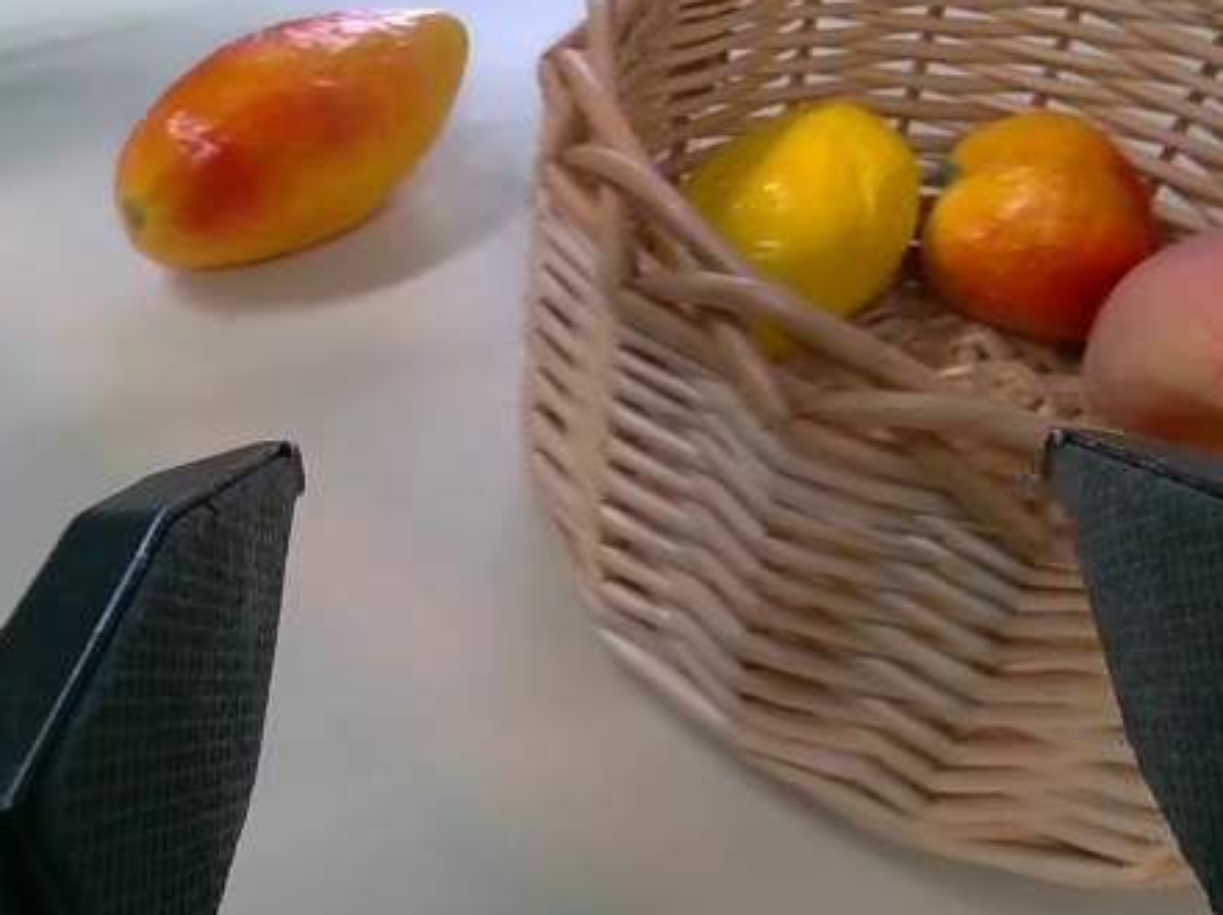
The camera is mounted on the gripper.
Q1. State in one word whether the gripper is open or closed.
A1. Open

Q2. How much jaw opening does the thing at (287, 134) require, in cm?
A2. 5.6 centimeters, roughly.

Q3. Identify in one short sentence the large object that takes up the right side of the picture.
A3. It is a woven wicker basket.

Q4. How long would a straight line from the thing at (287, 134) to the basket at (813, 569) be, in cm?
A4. Around 18.7 centimeters.

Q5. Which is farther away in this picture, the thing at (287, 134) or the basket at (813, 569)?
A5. The thing at (287, 134) is further away.

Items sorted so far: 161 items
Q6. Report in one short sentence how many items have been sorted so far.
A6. So far, 161 items have been sorted.

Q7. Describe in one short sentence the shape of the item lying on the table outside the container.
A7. It is an elongated oval that narrows toward one end.

